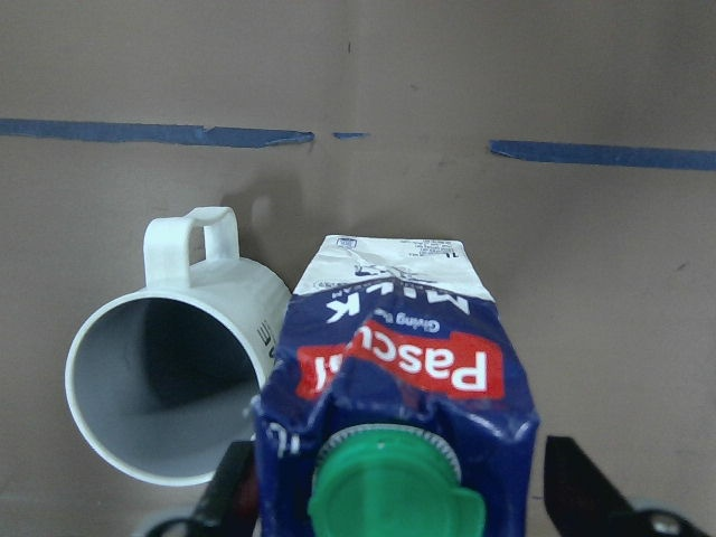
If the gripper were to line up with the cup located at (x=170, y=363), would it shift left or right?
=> Left
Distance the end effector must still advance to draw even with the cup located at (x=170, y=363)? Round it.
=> 5 in
